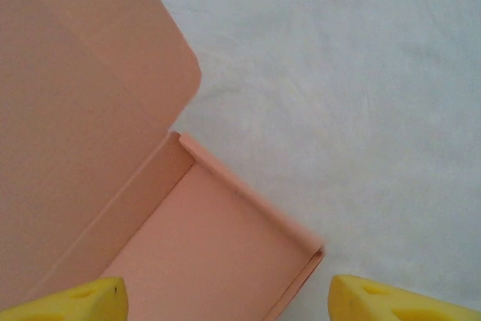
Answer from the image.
Operator: Would translating the gripper in the image's +x direction increase its horizontal distance from the lid near [84, 71]?
A. Yes B. No
Robot: A. Yes
Operator: In this wrist photo, which way must the salmon-orange thin-card paper box near [88, 193] be shifted sideways to sit at the horizontal centre?
A. left B. right
Robot: B. right
Operator: To be placed on the lid near [84, 71], does the salmon-orange thin-card paper box near [88, 193] have to go down or up in the frame?
A. down B. up
Robot: B. up
Operator: Would advancing the gripper 90 mm along its pointing direction carry the fingertips beyond the point level with the lid near [84, 71]?
A. No B. Yes
Robot: B. Yes
Operator: If the camera-carrying gripper advances 100 mm, do the fingertips travel past the point even with the salmon-orange thin-card paper box near [88, 193]?
A. Yes B. No
Robot: A. Yes
